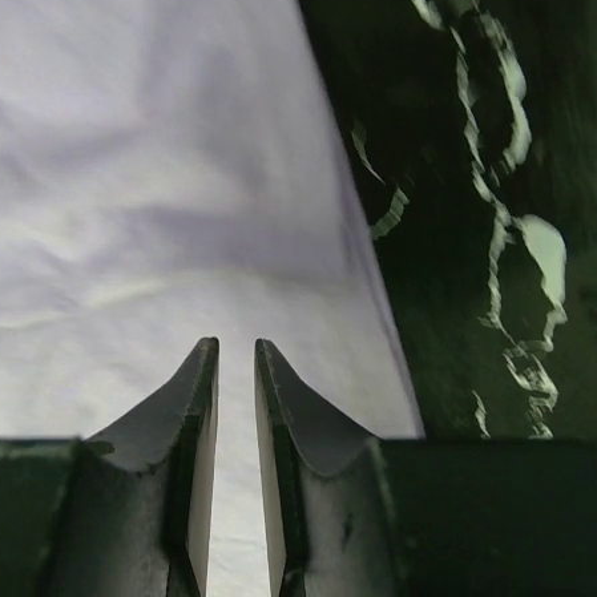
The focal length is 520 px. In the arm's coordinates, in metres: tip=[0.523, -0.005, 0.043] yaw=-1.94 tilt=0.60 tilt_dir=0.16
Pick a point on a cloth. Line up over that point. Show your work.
Cloth: pixel (80, 172)
Going straight down, the gripper lands at: (264, 311)
Gap right in the picture: about -0.064 m
Gap up in the picture: about 0.044 m
Picture right, in the arm's axes = (cos(yaw), sin(yaw)) = (cos(-1.94), sin(-1.94)) = (-0.361, -0.933)
Picture up, in the arm's axes = (-sin(yaw), cos(yaw)) = (0.933, -0.361)
Move = gap right * picture right + gap up * picture up = -0.064 * (-0.361, -0.933) + 0.044 * (0.933, -0.361) = (0.064, 0.044) m
Goal = tip + move = (0.523, -0.005) + (0.064, 0.044) = (0.587, 0.039) m
Length of the move = sqrt(0.064^2 + 0.044^2) = 0.078 m
Already lined up (within 0.02 m)? 0.078 >= 0.02, so no
